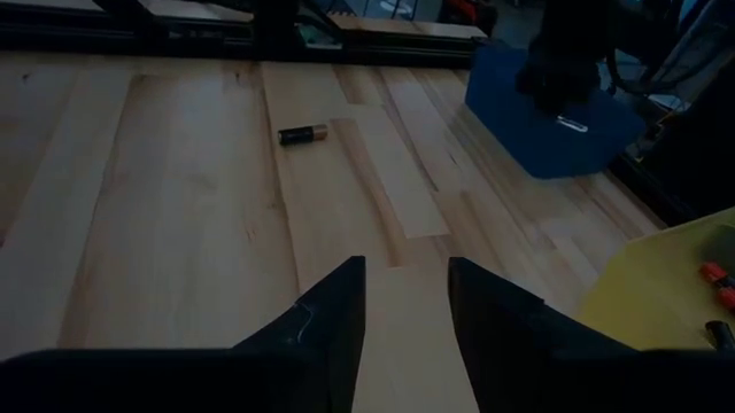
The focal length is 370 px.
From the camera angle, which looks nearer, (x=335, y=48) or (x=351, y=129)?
(x=351, y=129)

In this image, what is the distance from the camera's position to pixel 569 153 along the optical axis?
391 millimetres

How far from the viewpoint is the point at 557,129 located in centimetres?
36.7

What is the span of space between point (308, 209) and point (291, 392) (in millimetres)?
272

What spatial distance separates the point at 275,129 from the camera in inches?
14.82

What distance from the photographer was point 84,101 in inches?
13.86

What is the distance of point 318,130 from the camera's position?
375mm

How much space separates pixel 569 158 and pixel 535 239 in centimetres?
11.9

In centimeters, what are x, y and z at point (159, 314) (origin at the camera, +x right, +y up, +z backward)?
(-12.9, -6.5, -22.6)

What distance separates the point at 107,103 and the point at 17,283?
0.20 meters

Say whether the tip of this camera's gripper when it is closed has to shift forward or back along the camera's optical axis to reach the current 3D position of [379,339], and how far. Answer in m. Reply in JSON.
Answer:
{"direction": "forward", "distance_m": 0.133}

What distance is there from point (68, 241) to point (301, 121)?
0.744ft

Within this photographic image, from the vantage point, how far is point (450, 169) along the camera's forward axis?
38.5 cm

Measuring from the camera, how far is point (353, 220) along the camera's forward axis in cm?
31.0

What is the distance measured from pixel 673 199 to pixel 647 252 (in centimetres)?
16.7

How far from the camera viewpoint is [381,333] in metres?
0.24

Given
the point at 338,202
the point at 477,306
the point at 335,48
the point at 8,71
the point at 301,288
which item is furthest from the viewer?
the point at 335,48

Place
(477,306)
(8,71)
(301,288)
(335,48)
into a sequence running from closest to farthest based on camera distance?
(477,306) → (301,288) → (8,71) → (335,48)

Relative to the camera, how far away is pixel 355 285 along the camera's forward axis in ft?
0.28

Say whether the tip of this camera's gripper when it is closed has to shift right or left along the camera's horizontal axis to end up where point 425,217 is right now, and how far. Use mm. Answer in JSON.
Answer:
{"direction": "right", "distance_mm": 38}

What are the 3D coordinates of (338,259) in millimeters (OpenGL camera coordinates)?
(-24, -39, -279)

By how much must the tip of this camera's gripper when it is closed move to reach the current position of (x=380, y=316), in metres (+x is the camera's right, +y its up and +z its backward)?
(-0.004, -0.055, -0.145)

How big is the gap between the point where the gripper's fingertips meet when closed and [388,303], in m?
0.16

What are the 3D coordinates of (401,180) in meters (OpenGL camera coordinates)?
(0.030, 0.026, -0.357)

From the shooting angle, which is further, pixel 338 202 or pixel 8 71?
pixel 8 71

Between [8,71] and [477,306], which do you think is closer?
[477,306]

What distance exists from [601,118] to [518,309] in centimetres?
44.9
